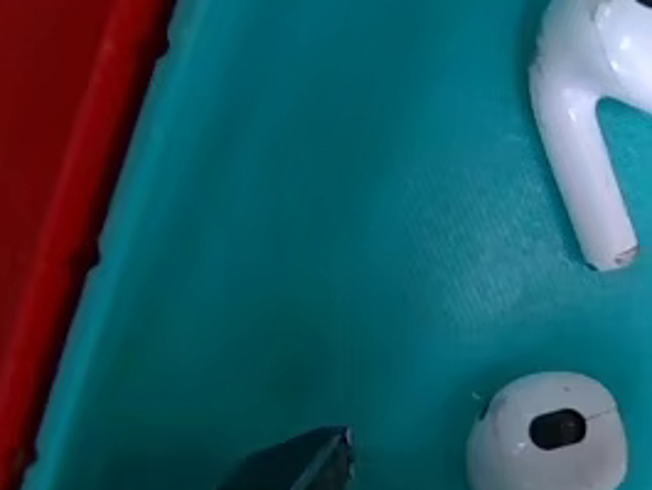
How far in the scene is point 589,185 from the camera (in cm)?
11.8

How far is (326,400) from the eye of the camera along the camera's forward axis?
123 mm

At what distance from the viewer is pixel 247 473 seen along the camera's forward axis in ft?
0.277

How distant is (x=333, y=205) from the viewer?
0.123 meters

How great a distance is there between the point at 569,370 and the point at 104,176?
0.208ft

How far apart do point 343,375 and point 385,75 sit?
0.124 ft

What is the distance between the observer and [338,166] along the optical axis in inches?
4.84

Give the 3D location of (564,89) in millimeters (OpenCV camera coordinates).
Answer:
(28, -18, 116)

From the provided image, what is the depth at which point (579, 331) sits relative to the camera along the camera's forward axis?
12.5 cm

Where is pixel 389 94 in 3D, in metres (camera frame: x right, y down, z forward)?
(0.008, -0.018, 0.123)

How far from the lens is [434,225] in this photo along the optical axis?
124mm

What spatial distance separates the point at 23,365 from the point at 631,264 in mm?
76

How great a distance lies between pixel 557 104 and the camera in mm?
116

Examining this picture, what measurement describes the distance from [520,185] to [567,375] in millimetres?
25

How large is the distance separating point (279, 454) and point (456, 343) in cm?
4.0

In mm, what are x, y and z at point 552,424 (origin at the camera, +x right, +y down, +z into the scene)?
(28, 22, 117)

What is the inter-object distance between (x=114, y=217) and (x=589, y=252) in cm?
6.0

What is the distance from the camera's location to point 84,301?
9.1 cm
